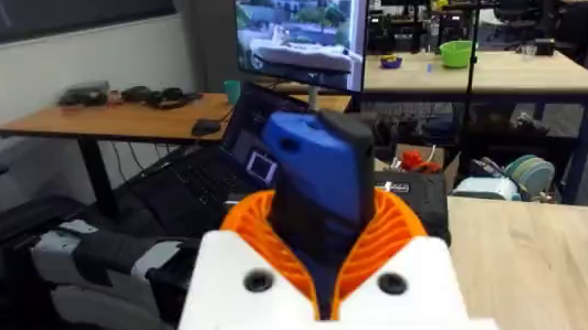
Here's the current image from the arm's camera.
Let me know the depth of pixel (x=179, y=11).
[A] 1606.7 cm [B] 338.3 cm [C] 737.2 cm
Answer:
B
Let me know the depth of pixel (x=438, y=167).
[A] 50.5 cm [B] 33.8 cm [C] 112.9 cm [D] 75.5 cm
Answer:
C
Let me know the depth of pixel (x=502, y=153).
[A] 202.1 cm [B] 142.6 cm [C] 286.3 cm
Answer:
A
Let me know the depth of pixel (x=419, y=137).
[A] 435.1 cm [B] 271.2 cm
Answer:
B
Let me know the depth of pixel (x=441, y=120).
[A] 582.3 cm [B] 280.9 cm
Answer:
B
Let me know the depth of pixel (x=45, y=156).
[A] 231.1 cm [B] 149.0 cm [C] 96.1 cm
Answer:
A
